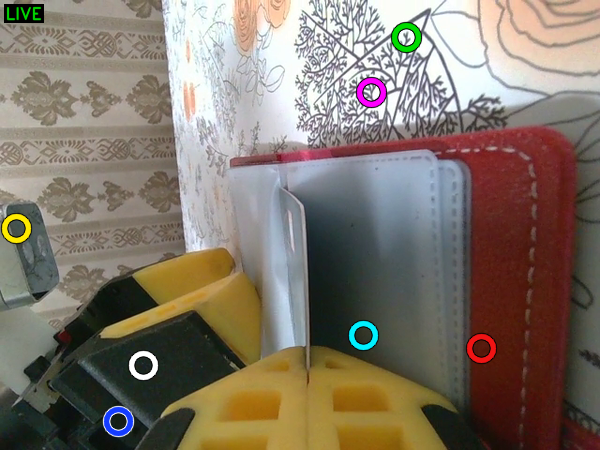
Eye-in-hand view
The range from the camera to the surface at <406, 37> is 7.2 cm.
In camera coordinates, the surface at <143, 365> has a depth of 11.9 cm.
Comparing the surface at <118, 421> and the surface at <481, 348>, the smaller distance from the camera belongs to the surface at <481, 348>.
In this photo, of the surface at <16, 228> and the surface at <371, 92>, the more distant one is the surface at <16, 228>.
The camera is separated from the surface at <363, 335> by 9.0 cm.
